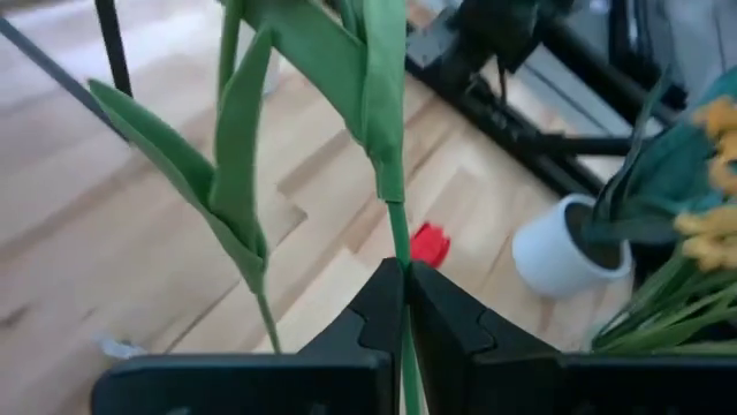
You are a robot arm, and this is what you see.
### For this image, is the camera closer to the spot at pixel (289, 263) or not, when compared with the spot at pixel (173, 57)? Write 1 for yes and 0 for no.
1

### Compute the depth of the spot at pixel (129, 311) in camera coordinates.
about 28.4 cm

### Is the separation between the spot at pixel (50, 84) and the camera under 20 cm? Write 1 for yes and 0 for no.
0

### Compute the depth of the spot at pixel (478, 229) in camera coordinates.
about 44.0 cm

